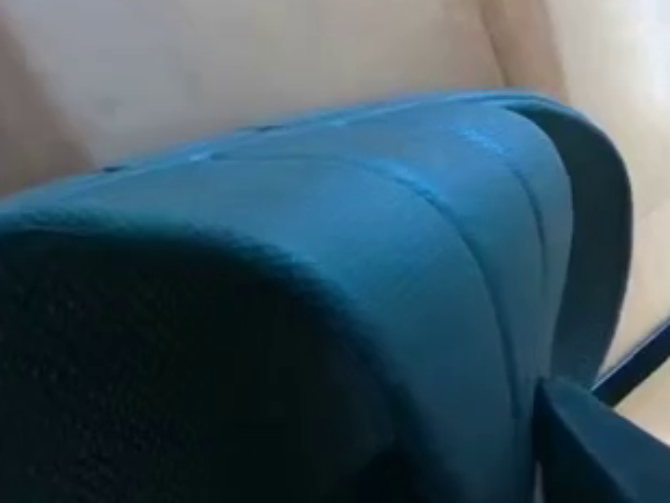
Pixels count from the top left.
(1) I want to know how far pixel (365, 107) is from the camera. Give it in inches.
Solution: 5.1in
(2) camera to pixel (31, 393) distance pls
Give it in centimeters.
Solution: 9.0cm
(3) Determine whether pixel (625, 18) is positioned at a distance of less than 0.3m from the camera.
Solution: Yes
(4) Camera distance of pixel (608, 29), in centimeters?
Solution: 16.2cm
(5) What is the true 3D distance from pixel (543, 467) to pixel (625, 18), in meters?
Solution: 0.118m
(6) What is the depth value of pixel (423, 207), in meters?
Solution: 0.085m
